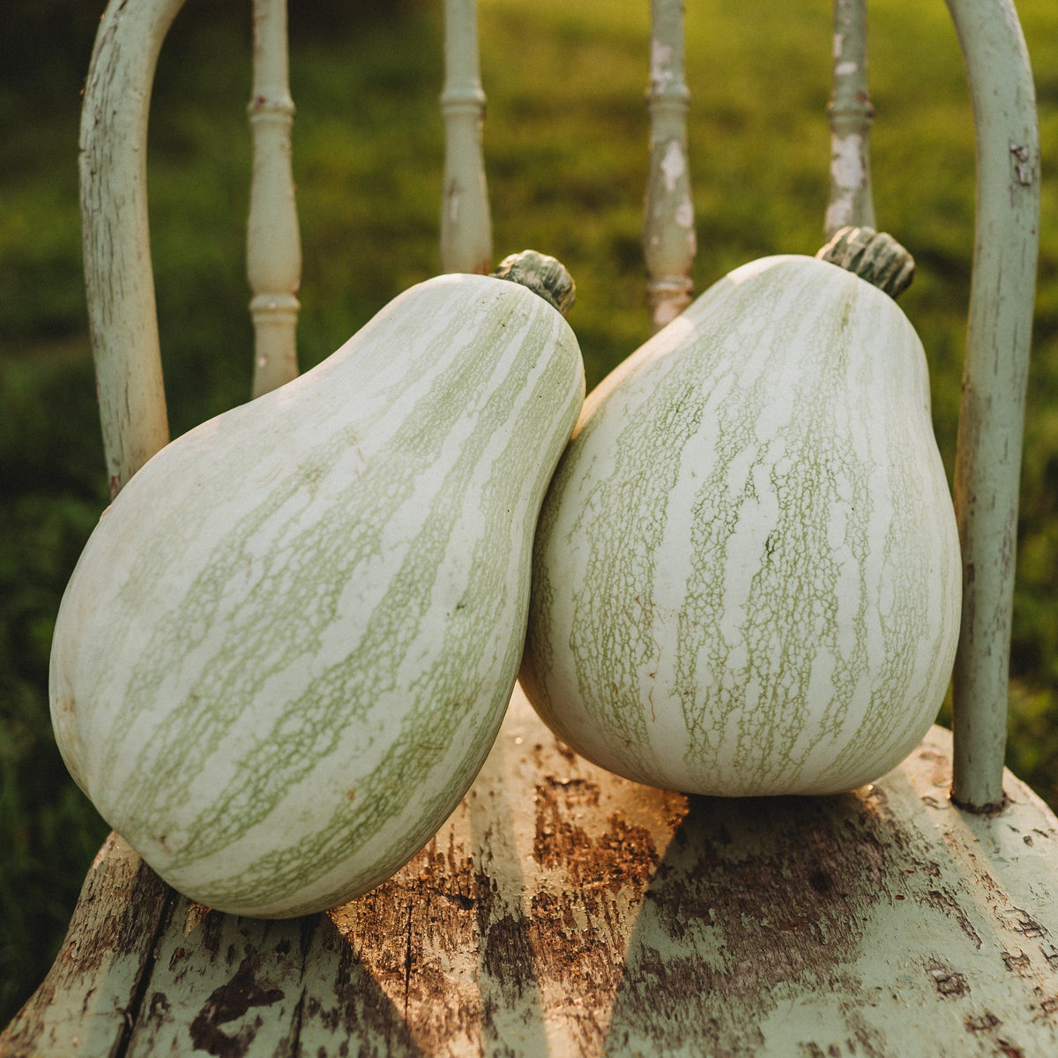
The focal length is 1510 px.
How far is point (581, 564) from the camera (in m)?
0.624
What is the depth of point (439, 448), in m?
0.603
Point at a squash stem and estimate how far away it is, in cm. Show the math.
Pixel: (871, 258)
Edges: (830, 239), (913, 277)
Size in pixels = sqrt((913 - 830)^2 + (277 - 239)^2) = 91 px
Actual size ≈ 4.2 cm
Distance from the camera = focal length * actual size / size in pixels = 1510 * 4.2 / 91 = 69.7 cm
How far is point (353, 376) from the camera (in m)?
0.619
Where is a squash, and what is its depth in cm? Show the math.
Pixel: (321, 604)
Edges: (157, 868), (538, 255)
Size in pixels = sqrt((538 - 157)^2 + (868 - 255)^2) = 722 px
Actual size ≈ 27.0 cm
Distance from the camera = focal length * actual size / size in pixels = 1510 * 27.0 / 722 = 56.5 cm
